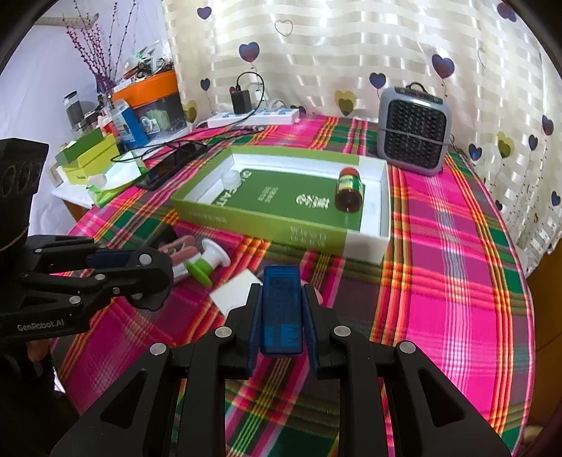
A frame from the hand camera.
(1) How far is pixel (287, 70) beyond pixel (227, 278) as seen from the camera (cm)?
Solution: 25.8 centimeters
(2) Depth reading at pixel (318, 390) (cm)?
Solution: 12.0 centimeters
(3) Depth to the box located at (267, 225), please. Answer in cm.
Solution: 20.3 centimeters
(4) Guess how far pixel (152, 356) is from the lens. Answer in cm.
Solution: 5.9 centimeters
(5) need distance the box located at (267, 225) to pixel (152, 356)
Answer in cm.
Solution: 15.8 centimeters
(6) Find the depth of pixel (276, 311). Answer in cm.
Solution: 10.9 centimeters
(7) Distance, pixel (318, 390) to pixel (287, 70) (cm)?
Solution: 63.8 centimeters
